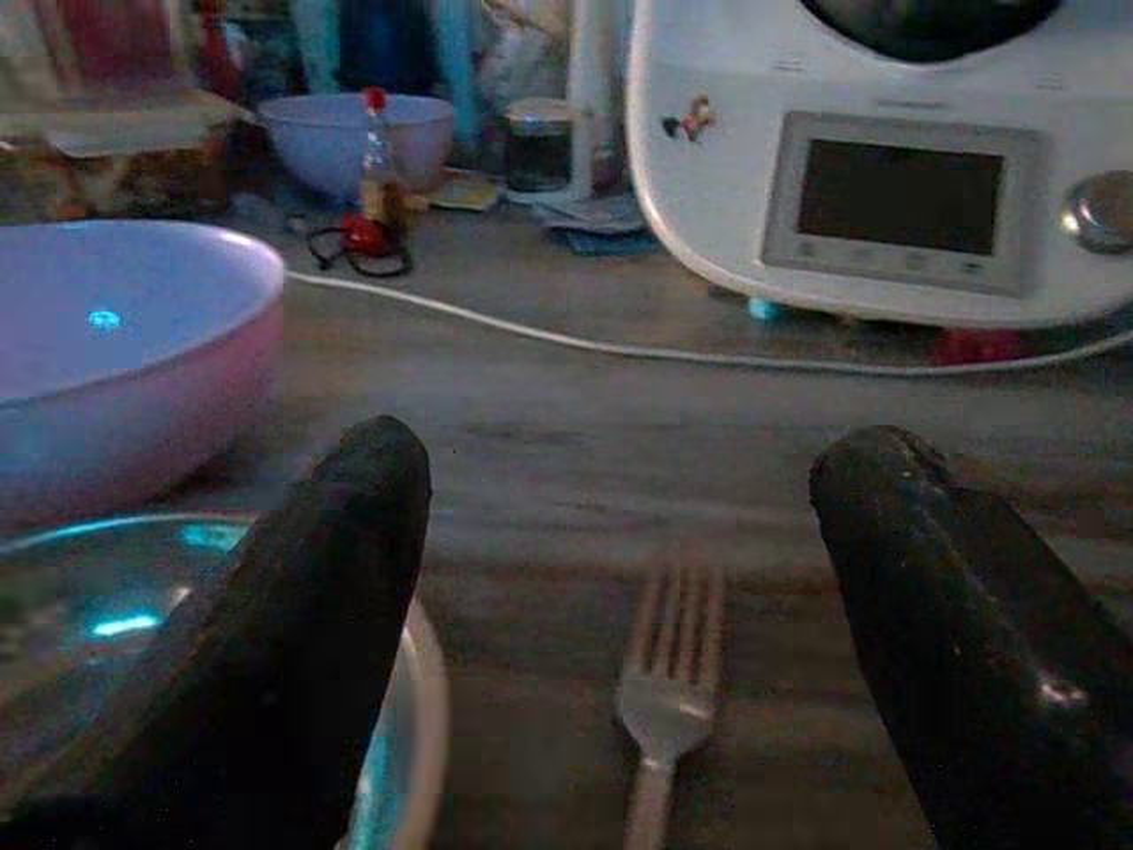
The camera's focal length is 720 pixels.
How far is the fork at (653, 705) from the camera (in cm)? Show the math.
Actual size: about 2.4 cm
Opposite edges: (614, 704), (719, 709)
Size in pixels = sqrt((719 - 614)^2 + (709 - 704)^2) = 105 px
Distance from the camera = focal length * actual size / size in pixels = 720 * 2.4 / 105 = 16.5 cm
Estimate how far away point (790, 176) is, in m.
0.348
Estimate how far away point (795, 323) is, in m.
0.359
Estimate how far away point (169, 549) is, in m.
0.171
